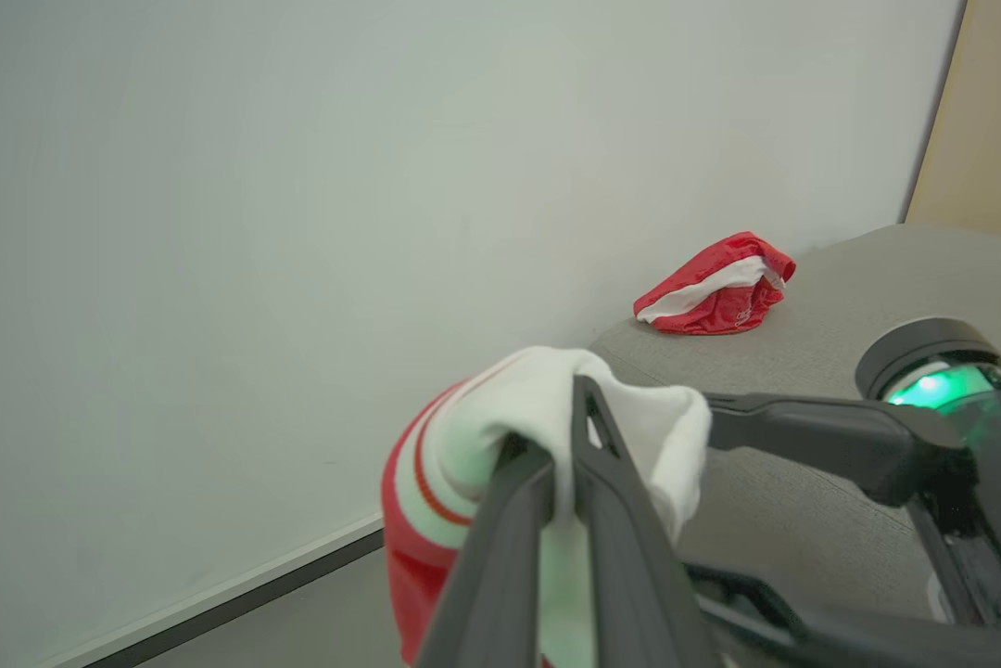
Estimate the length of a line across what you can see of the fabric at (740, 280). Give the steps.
True size ≈ 16.2 cm
Endpoints: (671, 333), (779, 251)
Size in pixels = √((779 - 671)² + (333 - 251)²) = 136 px
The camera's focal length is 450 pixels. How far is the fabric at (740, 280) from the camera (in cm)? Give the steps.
Depth = focal length × true size / size in pixels = 450 × 16.2 / 136 = 53.6 cm
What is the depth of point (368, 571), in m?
0.703
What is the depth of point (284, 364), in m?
0.555
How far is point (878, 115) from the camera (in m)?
1.134
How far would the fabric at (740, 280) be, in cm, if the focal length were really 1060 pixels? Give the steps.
Depth = focal length × true size / size in pixels = 1060 × 16.2 / 136 = 126.3 cm
